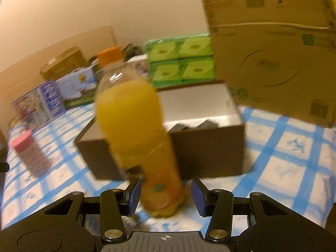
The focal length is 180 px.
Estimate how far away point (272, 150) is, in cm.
35.9
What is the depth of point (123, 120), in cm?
19.8
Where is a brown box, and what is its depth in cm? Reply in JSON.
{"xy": [204, 146], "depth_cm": 29.7}
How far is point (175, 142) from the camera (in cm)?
30.1
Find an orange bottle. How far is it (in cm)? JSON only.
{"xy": [137, 127], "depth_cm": 20.4}
